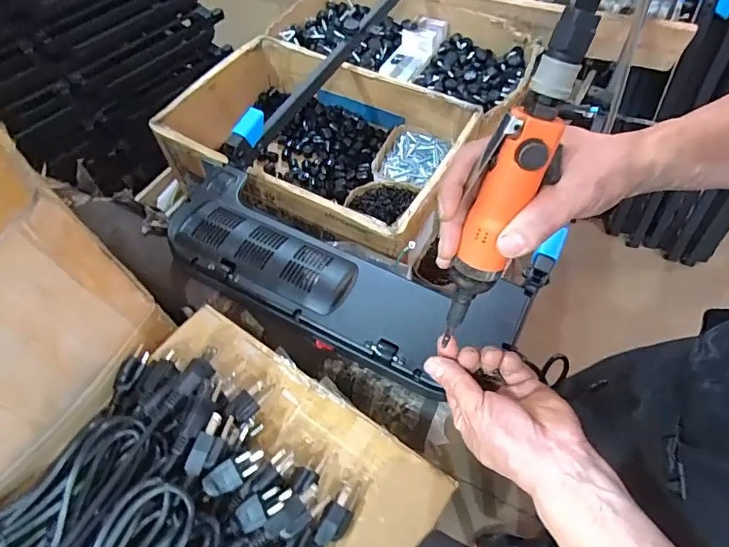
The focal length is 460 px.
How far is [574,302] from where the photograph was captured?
157.9cm

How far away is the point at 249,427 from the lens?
0.453 metres

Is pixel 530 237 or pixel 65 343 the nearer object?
pixel 530 237

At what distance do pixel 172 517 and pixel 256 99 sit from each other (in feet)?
3.017

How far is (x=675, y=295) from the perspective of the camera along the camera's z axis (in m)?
1.589

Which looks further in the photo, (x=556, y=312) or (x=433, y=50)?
(x=556, y=312)

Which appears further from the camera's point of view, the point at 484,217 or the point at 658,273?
the point at 658,273

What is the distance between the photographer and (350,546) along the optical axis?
1.353 feet

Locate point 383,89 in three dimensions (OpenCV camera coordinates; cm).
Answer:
(3.8, -36.7, 91.3)

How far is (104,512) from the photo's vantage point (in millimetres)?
392

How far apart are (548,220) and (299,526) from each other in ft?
0.997

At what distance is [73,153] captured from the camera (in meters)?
1.512

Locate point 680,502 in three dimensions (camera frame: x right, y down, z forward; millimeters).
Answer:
(256, 185, 374)

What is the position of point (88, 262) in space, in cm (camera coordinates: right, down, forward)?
(-25.1, -1.0, 41.6)

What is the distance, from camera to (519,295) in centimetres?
55.9

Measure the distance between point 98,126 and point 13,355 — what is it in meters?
1.309

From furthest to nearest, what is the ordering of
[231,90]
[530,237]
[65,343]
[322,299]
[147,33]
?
[147,33]
[231,90]
[322,299]
[65,343]
[530,237]

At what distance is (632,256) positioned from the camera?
159.8 centimetres

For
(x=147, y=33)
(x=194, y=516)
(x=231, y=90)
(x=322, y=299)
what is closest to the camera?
(x=194, y=516)

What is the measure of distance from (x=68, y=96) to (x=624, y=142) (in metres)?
1.550

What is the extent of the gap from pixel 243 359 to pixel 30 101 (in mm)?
1318

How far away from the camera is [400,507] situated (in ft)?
1.383

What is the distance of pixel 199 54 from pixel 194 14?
0.128m
